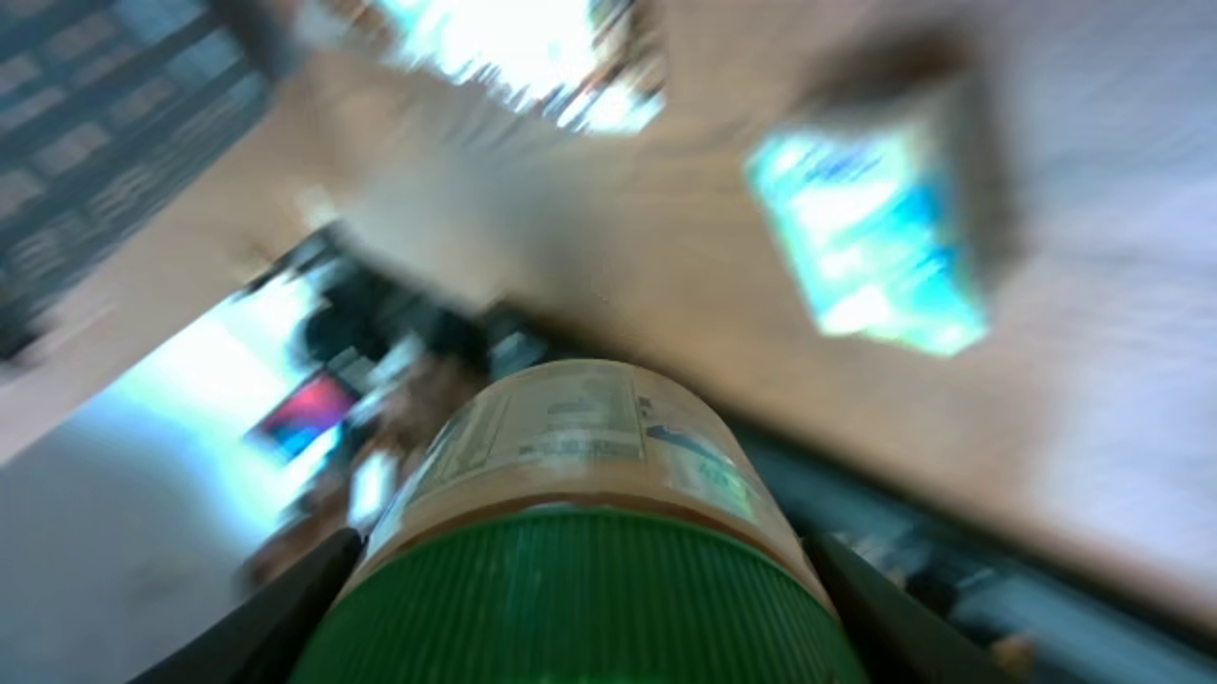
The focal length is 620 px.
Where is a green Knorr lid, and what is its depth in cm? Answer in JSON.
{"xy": [563, 591], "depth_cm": 5.9}
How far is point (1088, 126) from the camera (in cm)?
14.3
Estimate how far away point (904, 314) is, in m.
0.190
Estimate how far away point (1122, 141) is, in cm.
14.1
